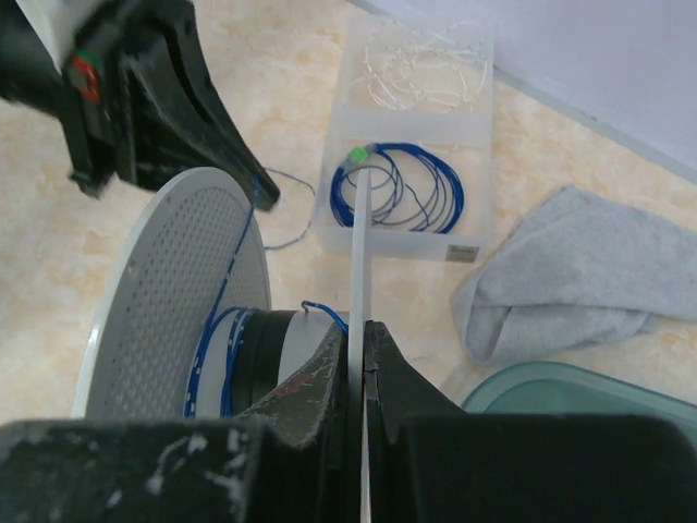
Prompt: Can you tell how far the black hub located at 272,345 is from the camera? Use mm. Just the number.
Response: 184

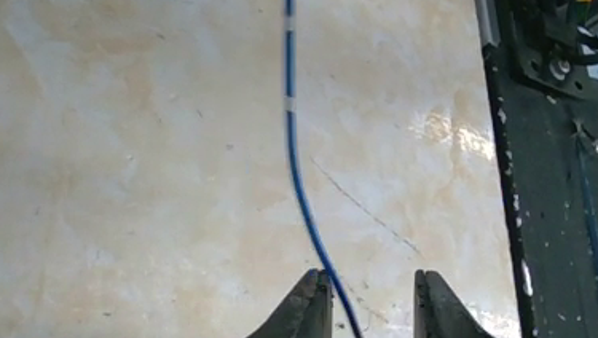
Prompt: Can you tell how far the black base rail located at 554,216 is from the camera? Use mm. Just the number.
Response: 368

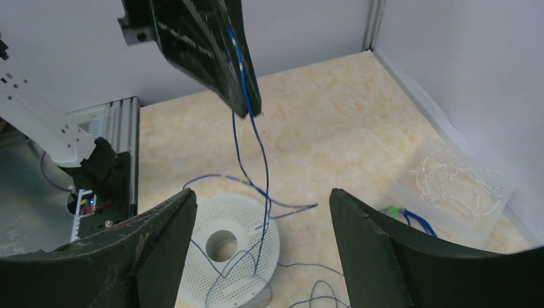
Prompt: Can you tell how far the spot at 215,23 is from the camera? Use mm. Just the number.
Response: 143

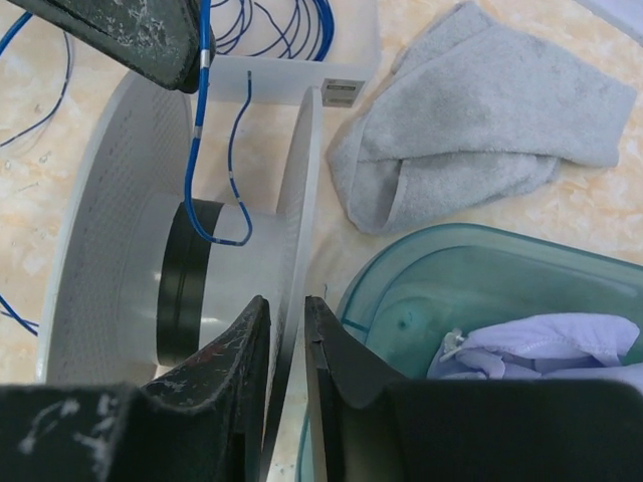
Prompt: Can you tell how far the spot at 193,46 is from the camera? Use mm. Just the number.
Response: 92

